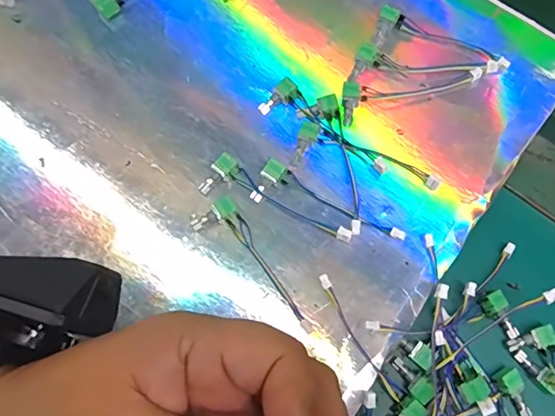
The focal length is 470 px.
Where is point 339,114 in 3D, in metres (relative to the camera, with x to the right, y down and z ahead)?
(0.041, -0.059, 0.300)

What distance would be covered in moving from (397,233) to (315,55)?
13.9 centimetres

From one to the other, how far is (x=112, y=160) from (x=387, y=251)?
0.578 ft

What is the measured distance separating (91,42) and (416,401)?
0.997 feet

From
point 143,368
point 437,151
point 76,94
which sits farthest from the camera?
point 76,94

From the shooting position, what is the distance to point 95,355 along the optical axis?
16.9 cm

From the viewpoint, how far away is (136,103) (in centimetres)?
32.3

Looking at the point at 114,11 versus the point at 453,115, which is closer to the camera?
the point at 453,115

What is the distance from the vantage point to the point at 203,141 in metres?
0.312

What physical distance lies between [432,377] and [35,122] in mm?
281

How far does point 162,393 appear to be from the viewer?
158 mm

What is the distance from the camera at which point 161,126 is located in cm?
31.7

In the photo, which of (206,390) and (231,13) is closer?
(206,390)

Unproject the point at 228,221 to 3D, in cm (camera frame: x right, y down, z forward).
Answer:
(-2.7, 0.8, 28.5)

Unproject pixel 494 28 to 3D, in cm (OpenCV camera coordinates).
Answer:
(15.1, -12.5, 31.5)

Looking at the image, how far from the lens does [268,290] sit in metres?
0.272

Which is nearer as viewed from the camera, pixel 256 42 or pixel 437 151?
pixel 437 151

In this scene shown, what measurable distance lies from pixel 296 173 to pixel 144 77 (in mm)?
122

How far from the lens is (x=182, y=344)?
0.532 ft

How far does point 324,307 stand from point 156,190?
12.5 centimetres

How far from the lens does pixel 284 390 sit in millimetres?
152

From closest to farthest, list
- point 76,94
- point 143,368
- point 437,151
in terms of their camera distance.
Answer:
point 143,368, point 437,151, point 76,94

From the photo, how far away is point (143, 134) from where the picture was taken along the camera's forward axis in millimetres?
317
